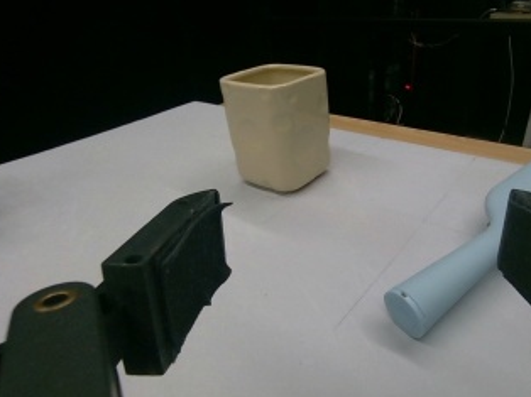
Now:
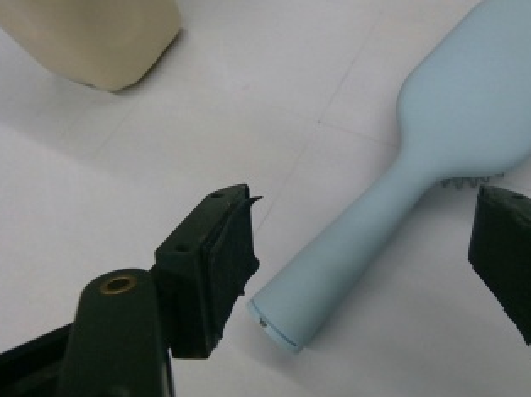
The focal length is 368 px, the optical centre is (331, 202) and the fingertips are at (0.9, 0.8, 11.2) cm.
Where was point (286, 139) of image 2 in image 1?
[400, 228]
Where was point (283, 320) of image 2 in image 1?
[417, 295]
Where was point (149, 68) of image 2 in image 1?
[306, 184]
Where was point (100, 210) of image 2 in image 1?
[266, 251]
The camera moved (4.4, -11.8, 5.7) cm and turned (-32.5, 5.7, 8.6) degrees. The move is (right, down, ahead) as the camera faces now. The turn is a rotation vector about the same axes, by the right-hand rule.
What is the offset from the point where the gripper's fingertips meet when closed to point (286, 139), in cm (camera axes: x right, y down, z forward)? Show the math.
Match in image 1: (400, 228)
Lens distortion: small
Corrected for the turn = (400, 228) rotated by (32.5, -5.7, -8.6) degrees = (355, -5)
Parallax in y = -5 - 139 = -144 px
Pixels from centre = -5 - 202 = -207 px
Depth = (focal length · move down - pixels from centre · move ahead) / parallax = (368 · (-11.8) - (-207) · 5.7) / (-144) = (-4342.4 - (-1179.9)) / (-144) = -3162.5 / (-144) = 22.0 cm
Right of the camera = (x - centre x) · depth / focal length = (286 - 331) · 22.0 / 368 = -2.7 cm
Down from the camera = (y - centre y) · depth / focal length = (139 - 202) · 22.0 / 368 = -3.8 cm
From the fingertips = (right, down, depth) - fingertips = (-2.7, -3.8, 22.0) - (0.9, 0.8, 11.2) = (-3.6, -4.6, 10.8) cm
If I closed now, would that point be between the fingertips? no
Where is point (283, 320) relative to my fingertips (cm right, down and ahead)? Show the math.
Match in image 1: (417, 295)
Lens distortion: small
Corrected for the turn = (417, 295) rotated by (32.5, -5.7, -8.6) degrees = (377, 69)
Parallax in y = 69 - 320 = -251 px
Pixels from centre = 69 - 202 = -133 px
Depth = (focal length · move down - pixels from centre · move ahead) / parallax = (368 · (-11.8) - (-133) · 5.7) / (-251) = (-4342.4 - (-758.1)) / (-251) = -3584.3 / (-251) = 14.3 cm
Right of the camera = (x - centre x) · depth / focal length = (283 - 331) · 14.3 / 368 = -1.9 cm
Down from the camera = (y - centre y) · depth / focal length = (320 - 202) · 14.3 / 368 = 4.6 cm
From the fingertips = (right, down, depth) - fingertips = (-1.9, 4.6, 14.3) - (0.9, 0.8, 11.2) = (-2.8, 3.8, 3.1) cm
If I closed now, would that point be between the fingertips? no
